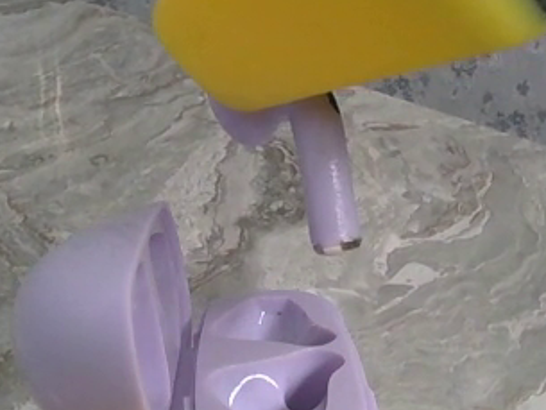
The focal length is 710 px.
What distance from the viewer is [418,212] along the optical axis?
0.501 meters

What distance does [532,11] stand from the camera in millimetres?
61

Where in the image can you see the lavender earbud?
(321, 170)

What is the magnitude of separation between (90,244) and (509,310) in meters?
0.393

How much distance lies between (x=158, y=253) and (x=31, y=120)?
48.5 cm

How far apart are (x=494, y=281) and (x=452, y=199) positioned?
8.8cm

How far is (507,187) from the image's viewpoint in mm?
542

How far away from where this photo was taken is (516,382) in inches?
15.04

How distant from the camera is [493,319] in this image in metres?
0.421

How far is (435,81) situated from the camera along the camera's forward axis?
0.690 m

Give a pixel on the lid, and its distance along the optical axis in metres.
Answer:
(108, 332), 0.066 metres

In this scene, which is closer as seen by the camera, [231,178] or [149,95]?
[231,178]

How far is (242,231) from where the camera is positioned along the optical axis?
45.8 cm

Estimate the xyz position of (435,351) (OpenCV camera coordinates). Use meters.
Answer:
(0.092, 0.083, 0.393)

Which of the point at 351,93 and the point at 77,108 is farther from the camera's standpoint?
the point at 351,93

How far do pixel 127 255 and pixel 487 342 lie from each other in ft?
1.203

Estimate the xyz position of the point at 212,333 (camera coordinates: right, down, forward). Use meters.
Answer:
(-0.008, 0.016, 0.087)

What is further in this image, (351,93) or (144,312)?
(351,93)

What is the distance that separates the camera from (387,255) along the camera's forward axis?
457 mm
